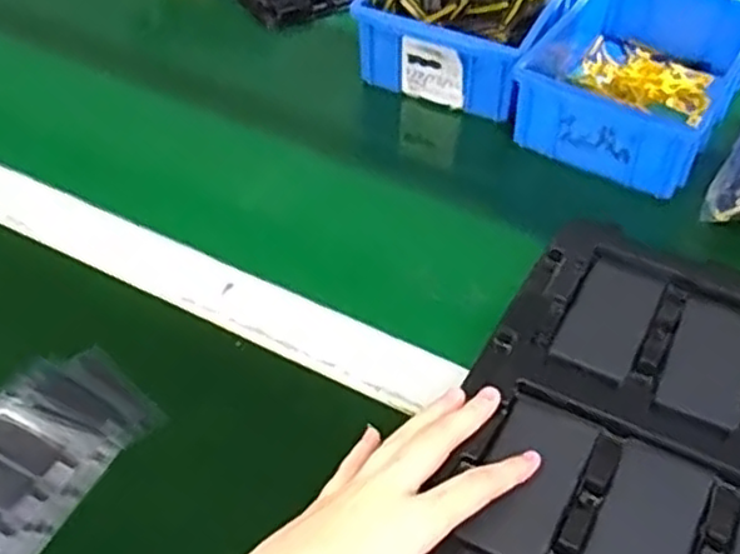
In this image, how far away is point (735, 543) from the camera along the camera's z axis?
1.185ft

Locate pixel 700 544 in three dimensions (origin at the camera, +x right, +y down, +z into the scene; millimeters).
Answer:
(153, 124, 361)

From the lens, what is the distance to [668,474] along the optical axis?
388 mm

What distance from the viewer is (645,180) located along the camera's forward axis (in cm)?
56.8

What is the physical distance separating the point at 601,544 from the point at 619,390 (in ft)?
0.29

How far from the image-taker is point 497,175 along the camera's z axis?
66.2cm

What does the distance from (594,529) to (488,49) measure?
0.36 m

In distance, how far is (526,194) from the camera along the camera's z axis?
0.66 m

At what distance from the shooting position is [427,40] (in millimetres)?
622

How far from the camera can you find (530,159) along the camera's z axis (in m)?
0.65

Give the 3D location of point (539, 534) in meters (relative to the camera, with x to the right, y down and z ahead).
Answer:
(0.079, 0.120, 0.368)

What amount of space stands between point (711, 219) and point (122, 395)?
385mm

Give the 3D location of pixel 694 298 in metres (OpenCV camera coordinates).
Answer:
(0.193, 0.013, 0.478)

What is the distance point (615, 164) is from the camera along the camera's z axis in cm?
57.3

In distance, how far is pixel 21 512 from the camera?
40.4 cm
